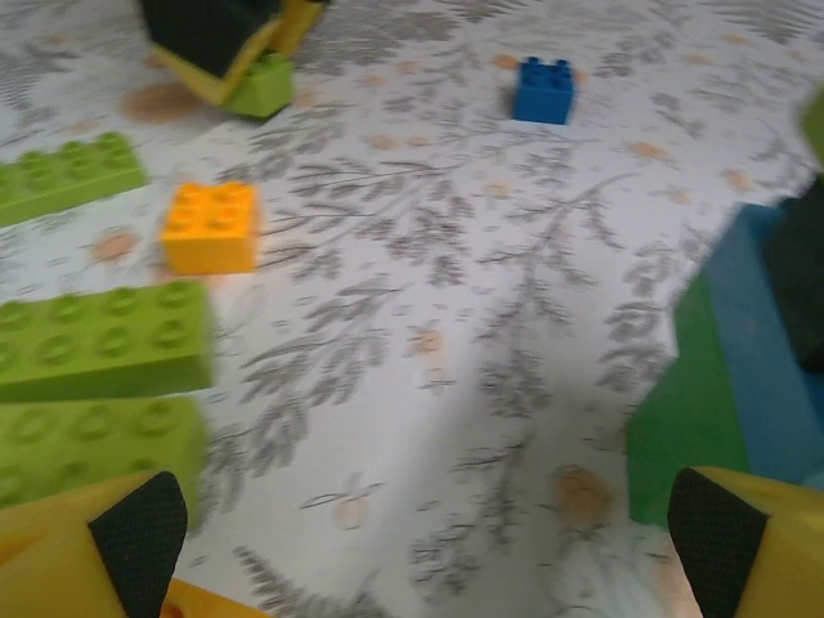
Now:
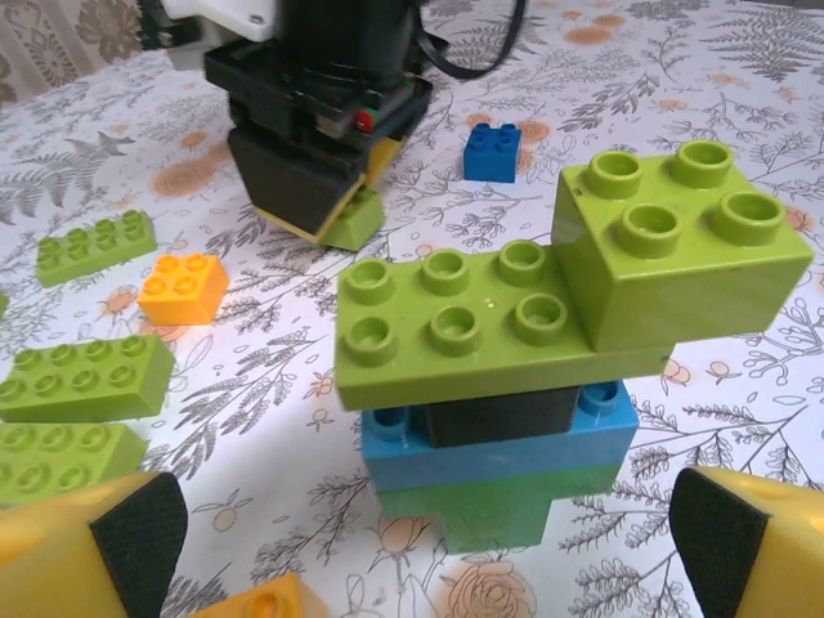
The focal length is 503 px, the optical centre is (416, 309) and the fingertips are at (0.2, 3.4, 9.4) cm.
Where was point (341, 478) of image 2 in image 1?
[487, 449]
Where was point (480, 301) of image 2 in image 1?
out of view
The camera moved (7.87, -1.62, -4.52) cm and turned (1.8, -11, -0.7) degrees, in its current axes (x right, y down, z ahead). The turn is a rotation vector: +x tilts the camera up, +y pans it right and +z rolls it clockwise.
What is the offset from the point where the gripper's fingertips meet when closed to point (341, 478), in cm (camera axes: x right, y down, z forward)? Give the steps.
In image 1: (487, 449)
Lens distortion: small
Without the rotation = (487, 449) rotated by (-1.8, 11, 0.7) degrees = (589, 475)
Parallax in x = 589 - 341 = 248 px
Pixels from centre = 589 - 416 = 173 px
Depth = (focal length * move right - pixels from centre * move ahead) / parallax = (503 * 7.87 - 173 * (-4.52)) / 248 = (3958.61 - (-781.96)) / 248 = 4740.57 / 248 = 19.1 cm
Right of the camera = (x - centre x) * depth / focal length = (341 - 416) * 19.1 / 503 = -2.8 cm
Down from the camera = (y - centre y) * depth / focal length = (478 - 309) * 19.1 / 503 = 6.4 cm
From the fingertips = (right, down, depth) - fingertips = (-2.8, 6.4, 19.1) - (0.2, 3.4, 9.4) = (-3.0, 3.0, 9.7) cm
Between the fingers? no
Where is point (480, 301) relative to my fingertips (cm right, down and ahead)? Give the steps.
In image 1: out of view, so can't triangulate
Depth by eye: about 10.1 cm
Right of the camera = (x - centre x) * depth / focal length = (480 - 416) * 10.1 / 503 = 1.3 cm
Down from the camera = (y - centre y) * depth / focal length = (301 - 309) * 10.1 / 503 = -0.2 cm
From the fingertips = (right, down, depth) - fingertips = (1.3, -0.2, 10.1) - (0.2, 3.4, 9.4) = (1.1, -3.6, 0.7) cm
Between the fingers? no
